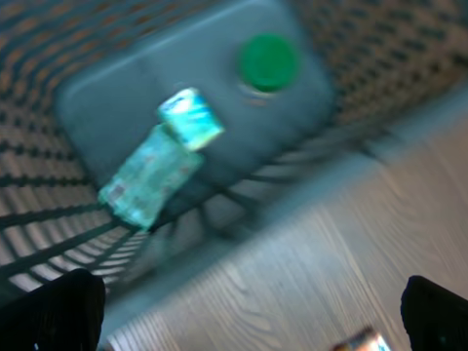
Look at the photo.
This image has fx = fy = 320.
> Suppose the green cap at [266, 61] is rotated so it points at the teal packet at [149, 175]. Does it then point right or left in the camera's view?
left
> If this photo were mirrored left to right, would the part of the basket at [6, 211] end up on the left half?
no
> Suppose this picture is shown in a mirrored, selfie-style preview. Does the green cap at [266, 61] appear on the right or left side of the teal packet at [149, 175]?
left
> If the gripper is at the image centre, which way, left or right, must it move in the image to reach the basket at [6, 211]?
left
